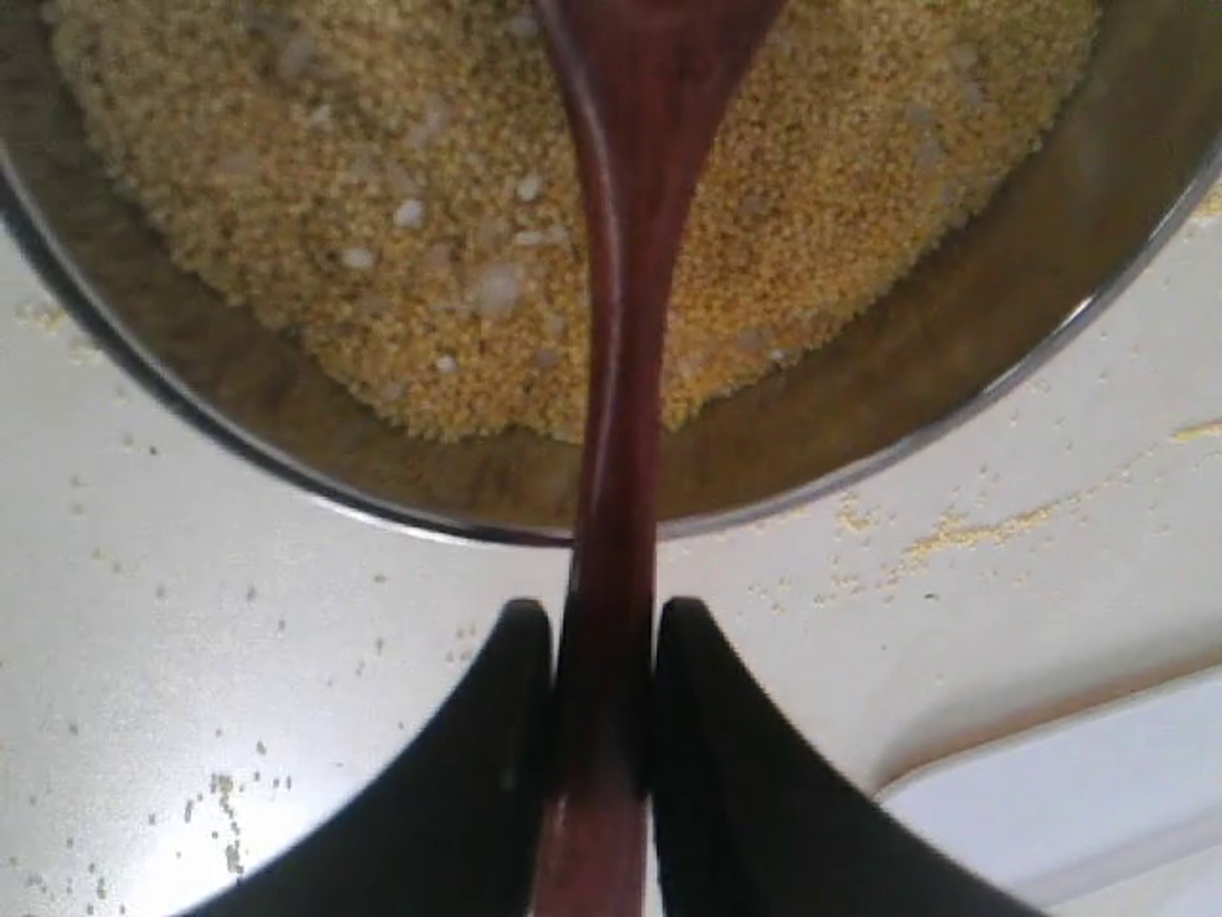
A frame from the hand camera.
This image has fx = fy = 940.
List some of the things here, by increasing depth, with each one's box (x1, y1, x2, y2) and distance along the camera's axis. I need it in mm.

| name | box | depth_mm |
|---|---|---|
| brown bowl | [0, 0, 1222, 544] | 125 |
| white plastic object | [878, 669, 1222, 907] | 427 |

